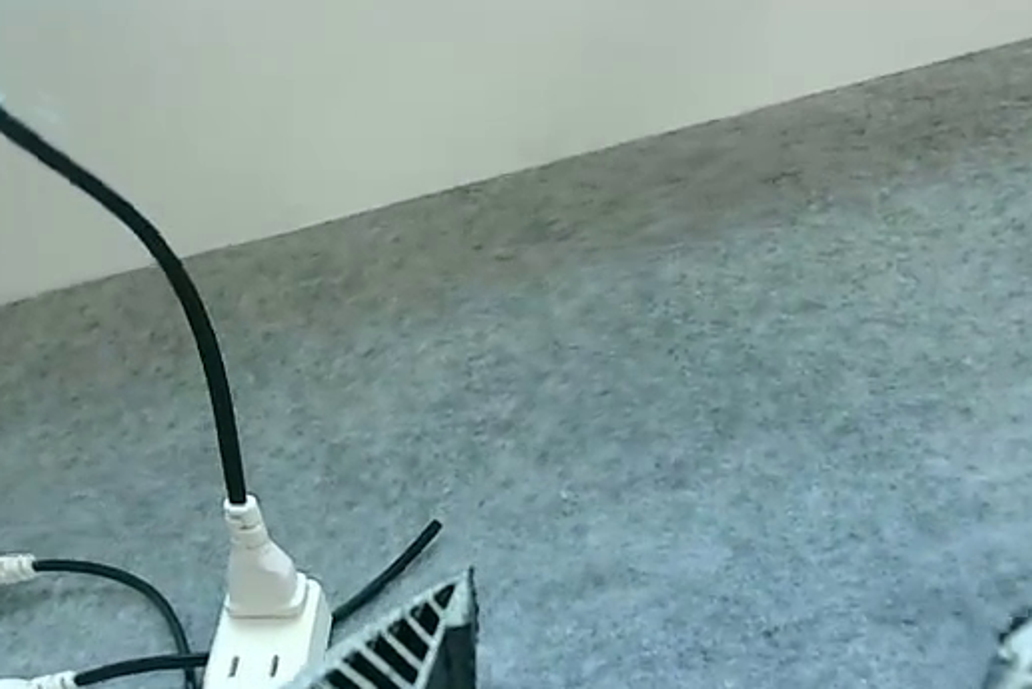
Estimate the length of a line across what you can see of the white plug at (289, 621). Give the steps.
Actual span ≈ 3.2 cm
Endpoints: (221, 613), (330, 626)
Span in pixels = sqrt((330 - 221)^2 + (626 - 613)^2) = 110 px
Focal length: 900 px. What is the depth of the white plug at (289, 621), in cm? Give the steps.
Depth = focal length * actual span / span in pixels = 900 * 3.2 / 110 = 26.2 cm
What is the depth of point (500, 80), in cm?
43.0
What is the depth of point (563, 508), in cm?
30.0
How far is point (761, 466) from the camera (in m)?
0.294
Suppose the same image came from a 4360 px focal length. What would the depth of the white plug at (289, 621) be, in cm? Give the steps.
Depth = focal length * actual span / span in pixels = 4360 * 3.2 / 110 = 126.8 cm
